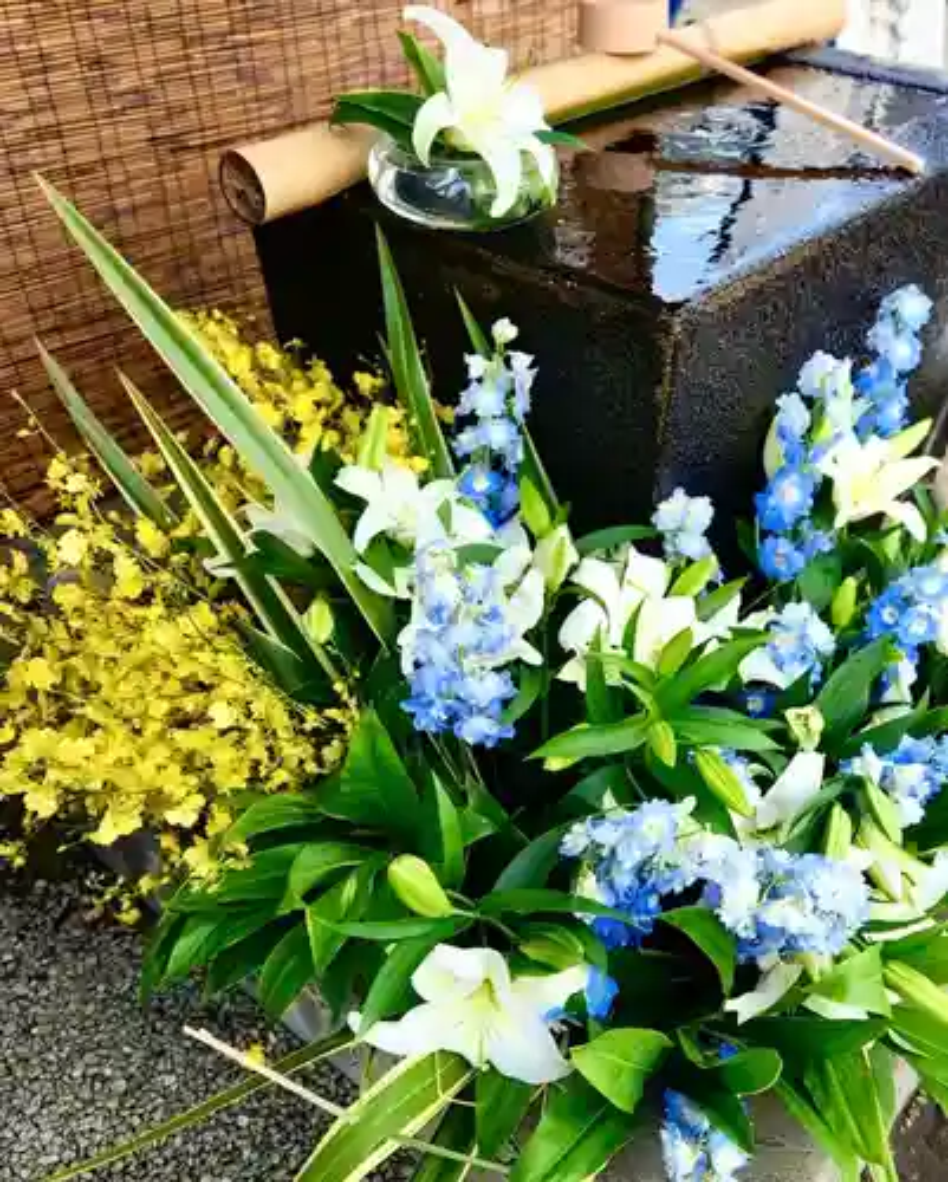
What's the depth of the ladle handle at (795, 102) in this frame?
Answer: Roughly 6 ft.
Please report the distance between the lens and the spot at (819, 821).
Answer: Roughly 5 ft.
What's the distance to the blue delphinium flower at (495, 426) from the camera position?
Answer: Roughly 5 ft.
The glass vase at (452, 190) vs the white lily flower at (483, 1015), which is nearer the lens?
Answer: The white lily flower.
Does the long narrow leaf at (228, 410) sit beyond the 3 ft mark from the camera? (Y/N)
Answer: Y.
am i right that the spot at (112, 953) is further from camera than the spot at (790, 873)
(Y/N)
Answer: Y.
